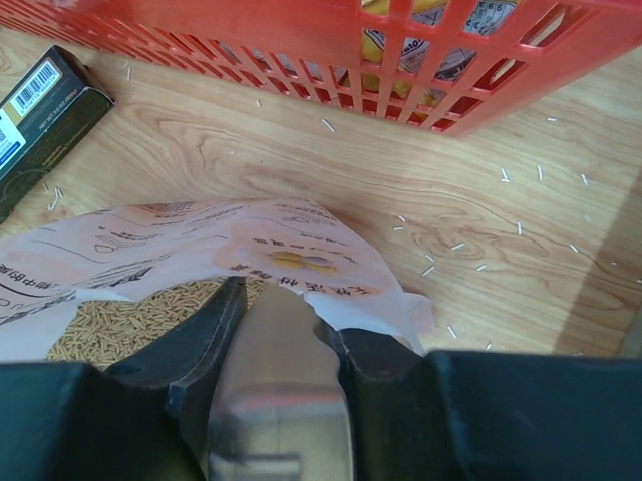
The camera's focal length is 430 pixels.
Question: Tell me the distance between the camera and point [527, 226].
Answer: approximately 287 millimetres

Question: Tell me the distance between the camera and point [25, 113].
Answer: approximately 293 millimetres

Question: Tell me the distance between the camera and point [621, 390].
Answer: approximately 35 millimetres

Question: Tell me the distance between the camera and point [123, 48].
Answer: approximately 284 millimetres

Question: Tell me the distance between the camera and point [17, 26].
Answer: approximately 307 millimetres

Question: Tell me the distance between the camera and point [171, 138].
Answer: approximately 320 millimetres

Question: Give the depth of point [313, 359] relative to the camera.
Answer: approximately 89 millimetres

